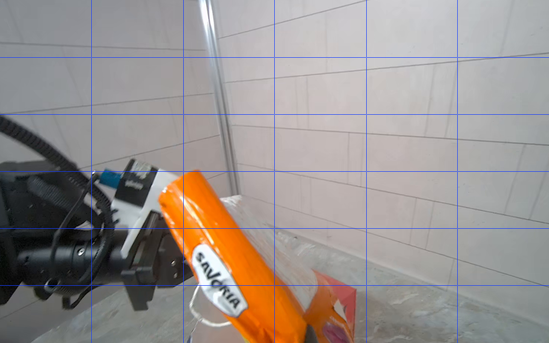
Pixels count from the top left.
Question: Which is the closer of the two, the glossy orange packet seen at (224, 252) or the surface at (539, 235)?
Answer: the glossy orange packet seen at (224, 252)

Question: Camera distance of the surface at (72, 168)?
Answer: 224 millimetres

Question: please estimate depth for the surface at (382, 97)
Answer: 550 millimetres

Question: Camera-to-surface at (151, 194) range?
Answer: 257 millimetres

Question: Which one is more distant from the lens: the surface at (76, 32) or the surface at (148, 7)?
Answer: the surface at (148, 7)

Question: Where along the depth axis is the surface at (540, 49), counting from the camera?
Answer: 375 millimetres

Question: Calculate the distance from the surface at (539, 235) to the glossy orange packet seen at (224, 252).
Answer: 614 millimetres

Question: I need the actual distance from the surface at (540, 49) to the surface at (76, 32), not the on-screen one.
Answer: 895 millimetres

